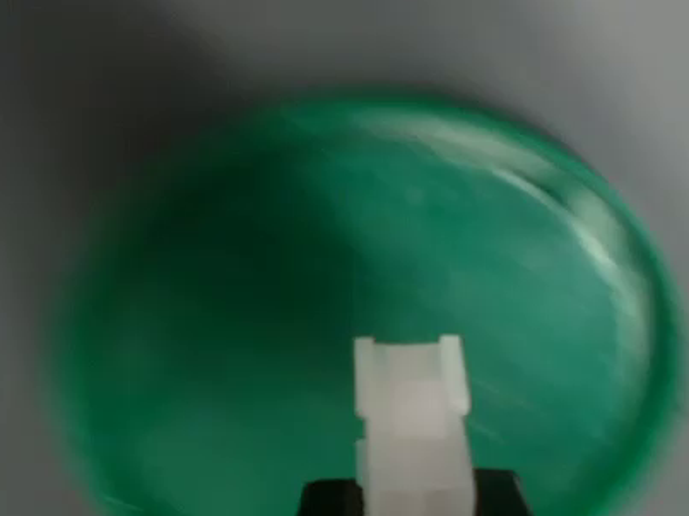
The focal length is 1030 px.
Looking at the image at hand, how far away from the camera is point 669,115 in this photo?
125mm

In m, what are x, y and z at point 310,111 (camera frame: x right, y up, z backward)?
(-0.004, 0.018, -0.126)

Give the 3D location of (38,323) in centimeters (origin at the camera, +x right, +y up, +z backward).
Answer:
(-4.2, -0.9, -14.3)

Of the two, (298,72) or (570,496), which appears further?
(570,496)

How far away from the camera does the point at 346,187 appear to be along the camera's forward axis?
13.1 centimetres

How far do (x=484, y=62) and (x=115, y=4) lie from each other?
44 mm

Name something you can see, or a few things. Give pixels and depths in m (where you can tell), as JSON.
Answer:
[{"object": "green lid", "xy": [228, 339], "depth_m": 0.142}, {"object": "white terminal", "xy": [409, 434]}]

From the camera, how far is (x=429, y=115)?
12.6cm

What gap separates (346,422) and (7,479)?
0.052m

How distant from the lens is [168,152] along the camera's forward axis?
130 mm

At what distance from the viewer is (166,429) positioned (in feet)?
0.492

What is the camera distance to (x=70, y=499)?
0.158 m

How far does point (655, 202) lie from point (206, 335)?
6.2 centimetres

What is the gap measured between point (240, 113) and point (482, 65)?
0.030m

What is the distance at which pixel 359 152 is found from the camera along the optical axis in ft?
0.423

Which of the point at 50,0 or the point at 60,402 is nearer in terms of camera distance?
the point at 50,0

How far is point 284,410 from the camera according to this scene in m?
0.148
